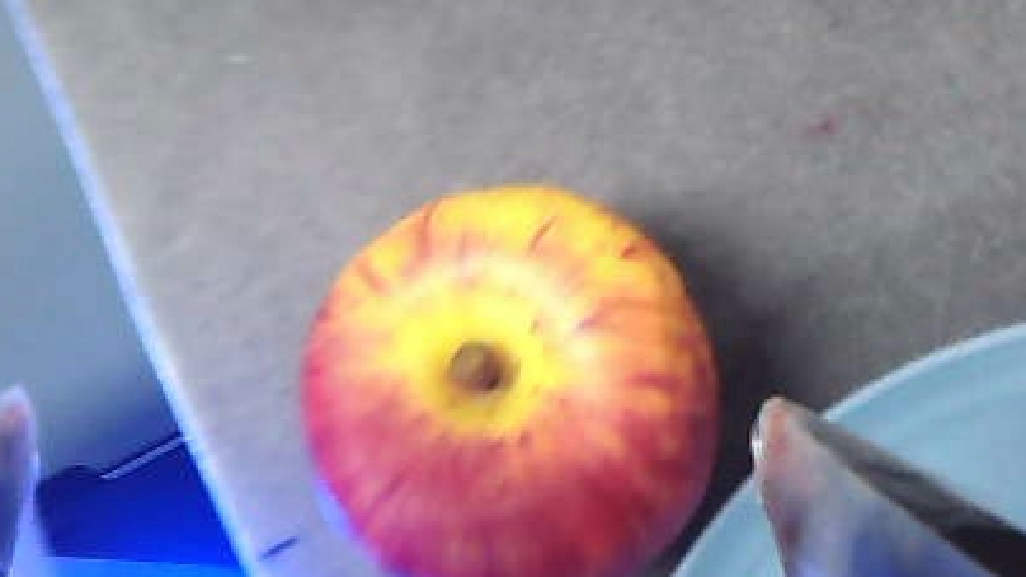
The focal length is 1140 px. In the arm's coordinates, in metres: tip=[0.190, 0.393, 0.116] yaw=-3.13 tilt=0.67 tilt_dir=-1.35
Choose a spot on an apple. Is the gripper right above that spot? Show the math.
Apple: pixel (509, 392)
Spot straight below the gripper: (444, 462)
Gap right in the image ~ 0.010 m
Gap up in the image ~ 0.011 m
Image right, in the arm's axes = (cos(yaw), sin(yaw)) = (cos(-3.13), sin(-3.13)) = (-1.000, -0.012)
Image up, in the arm's axes = (-sin(yaw), cos(yaw)) = (0.012, -1.000)
Move = gap right * image right + gap up * image up = 0.010 * (-1.000, -0.012) + 0.011 * (0.012, -1.000) = (-0.010, -0.011) m
Target = tip + move = (0.190, 0.393) + (-0.010, -0.011) = (0.180, 0.382) m
Length of the move = sqrt((-0.010)**2 + (-0.011)**2) = 0.015 m
Lined up (within 0.02 m)? 0.015 < 0.02, so yes
